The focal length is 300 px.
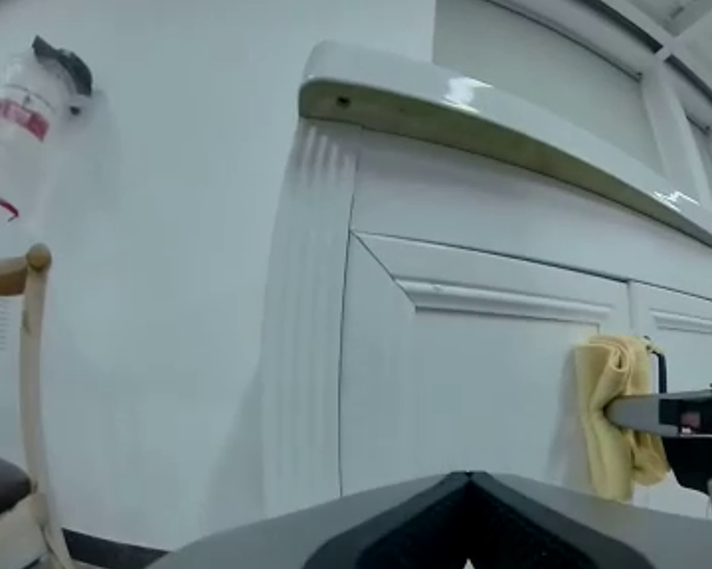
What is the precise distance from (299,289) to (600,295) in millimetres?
268

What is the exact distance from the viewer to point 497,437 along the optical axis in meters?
0.193

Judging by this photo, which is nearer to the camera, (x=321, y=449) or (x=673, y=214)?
(x=321, y=449)

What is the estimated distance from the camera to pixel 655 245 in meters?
0.243

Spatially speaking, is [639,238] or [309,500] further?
[639,238]

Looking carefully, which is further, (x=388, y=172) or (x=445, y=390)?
(x=388, y=172)

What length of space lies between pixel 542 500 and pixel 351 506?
0.194ft

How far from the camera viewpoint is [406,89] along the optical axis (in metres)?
0.204

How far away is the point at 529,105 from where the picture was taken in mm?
221

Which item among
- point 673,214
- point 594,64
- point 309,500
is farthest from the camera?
point 594,64

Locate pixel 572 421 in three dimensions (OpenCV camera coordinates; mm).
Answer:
(184, 122, 196)

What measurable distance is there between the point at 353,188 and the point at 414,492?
0.198m

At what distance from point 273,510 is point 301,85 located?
0.289 meters

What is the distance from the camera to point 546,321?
0.217m

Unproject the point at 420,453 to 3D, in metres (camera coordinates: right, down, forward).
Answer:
(0.039, 0.119, 0.188)

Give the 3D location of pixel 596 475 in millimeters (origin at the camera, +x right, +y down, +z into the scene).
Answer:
(201, 171, 172)

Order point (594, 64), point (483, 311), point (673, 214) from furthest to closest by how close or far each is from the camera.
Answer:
point (594, 64) > point (673, 214) > point (483, 311)

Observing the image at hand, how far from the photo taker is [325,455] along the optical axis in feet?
0.599

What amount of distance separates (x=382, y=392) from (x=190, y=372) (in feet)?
2.013

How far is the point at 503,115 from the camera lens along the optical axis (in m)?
0.211

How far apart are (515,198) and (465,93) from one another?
0.099 metres

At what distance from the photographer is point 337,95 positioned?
21.0cm

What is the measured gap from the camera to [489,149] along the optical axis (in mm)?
234
